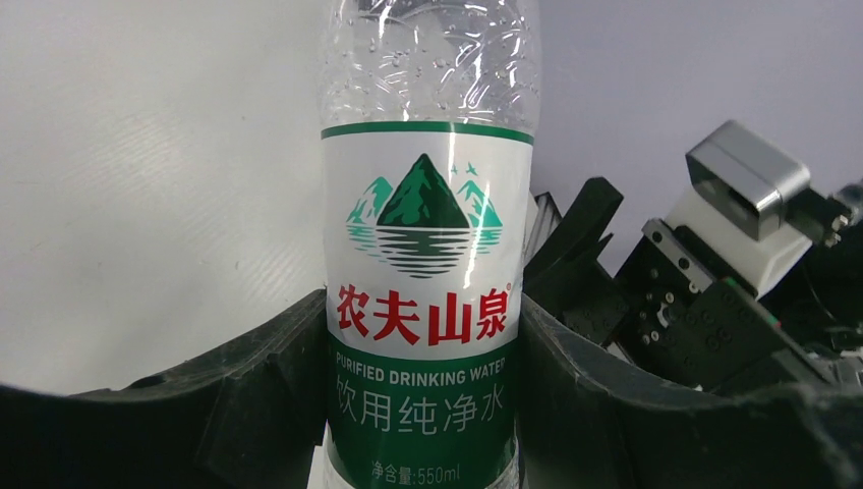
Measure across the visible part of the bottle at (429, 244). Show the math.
True size: about 4.9 cm
Edge pixels: (325, 244), (521, 244)
Size in the image = 521 - 325 = 196 px
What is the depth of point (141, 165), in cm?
27.3
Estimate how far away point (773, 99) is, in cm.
60.5
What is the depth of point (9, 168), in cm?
22.3
